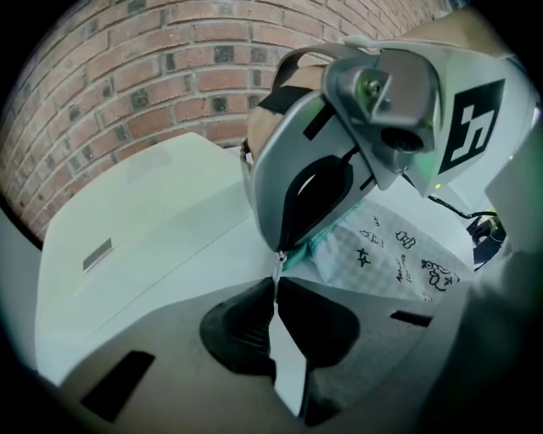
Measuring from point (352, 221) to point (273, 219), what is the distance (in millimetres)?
98

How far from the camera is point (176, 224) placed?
88 mm

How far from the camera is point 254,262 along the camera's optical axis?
0.394 feet

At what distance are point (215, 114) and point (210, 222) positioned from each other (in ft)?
0.939

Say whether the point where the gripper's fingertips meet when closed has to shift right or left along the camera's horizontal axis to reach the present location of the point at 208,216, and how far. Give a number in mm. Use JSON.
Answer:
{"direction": "left", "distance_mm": 67}

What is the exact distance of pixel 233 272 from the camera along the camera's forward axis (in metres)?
0.112

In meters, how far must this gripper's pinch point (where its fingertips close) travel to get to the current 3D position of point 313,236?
0.046

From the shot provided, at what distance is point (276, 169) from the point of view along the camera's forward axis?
0.067 metres

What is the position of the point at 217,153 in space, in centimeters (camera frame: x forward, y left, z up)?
(14.1, 6.8, 7.6)

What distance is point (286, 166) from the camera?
2.66 inches

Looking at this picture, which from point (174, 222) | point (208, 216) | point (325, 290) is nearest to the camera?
point (325, 290)

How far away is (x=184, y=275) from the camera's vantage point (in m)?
0.104

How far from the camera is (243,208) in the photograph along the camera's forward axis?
14.4 cm

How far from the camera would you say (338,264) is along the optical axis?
10.4cm

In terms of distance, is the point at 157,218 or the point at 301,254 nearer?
the point at 157,218

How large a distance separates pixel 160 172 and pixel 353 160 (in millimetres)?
183

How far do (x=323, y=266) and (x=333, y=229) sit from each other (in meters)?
0.040

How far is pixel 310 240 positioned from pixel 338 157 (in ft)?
0.248

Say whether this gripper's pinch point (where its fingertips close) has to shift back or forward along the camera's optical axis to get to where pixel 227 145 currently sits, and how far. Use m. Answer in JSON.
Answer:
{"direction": "forward", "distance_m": 0.200}

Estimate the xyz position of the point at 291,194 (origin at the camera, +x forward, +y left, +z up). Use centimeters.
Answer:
(8.3, -1.2, 1.4)

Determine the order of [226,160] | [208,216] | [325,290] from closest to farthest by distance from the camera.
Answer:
[325,290] < [208,216] < [226,160]

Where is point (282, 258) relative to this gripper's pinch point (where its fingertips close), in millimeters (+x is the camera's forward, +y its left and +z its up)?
(3, -1, 14)

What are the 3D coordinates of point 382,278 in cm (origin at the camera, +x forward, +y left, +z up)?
(8.0, -8.9, -5.2)

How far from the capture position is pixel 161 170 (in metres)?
0.112

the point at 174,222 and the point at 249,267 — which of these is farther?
the point at 249,267

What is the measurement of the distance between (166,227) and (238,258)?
0.071 metres

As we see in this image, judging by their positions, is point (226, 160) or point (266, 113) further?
point (226, 160)
